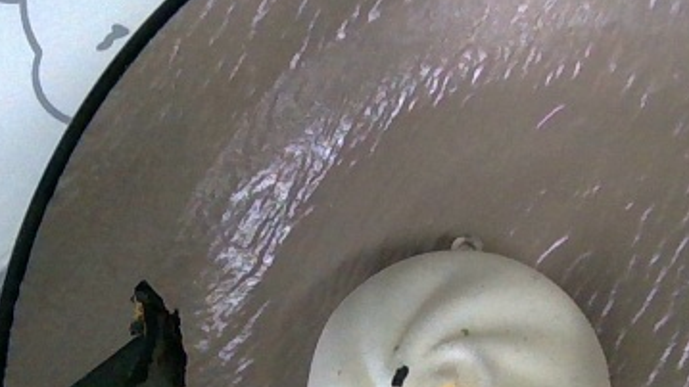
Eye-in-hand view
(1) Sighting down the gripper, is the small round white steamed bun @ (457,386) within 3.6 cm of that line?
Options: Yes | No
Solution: Yes
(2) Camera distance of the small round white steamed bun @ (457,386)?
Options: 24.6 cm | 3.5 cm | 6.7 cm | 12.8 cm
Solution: 12.8 cm
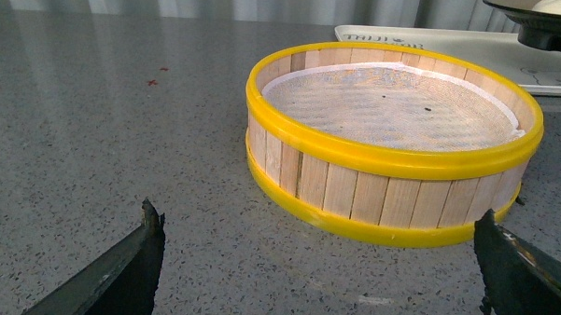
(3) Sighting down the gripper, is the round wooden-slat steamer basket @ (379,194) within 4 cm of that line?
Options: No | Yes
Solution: No
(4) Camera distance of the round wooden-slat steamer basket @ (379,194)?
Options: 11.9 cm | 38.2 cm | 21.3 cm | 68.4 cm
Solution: 21.3 cm
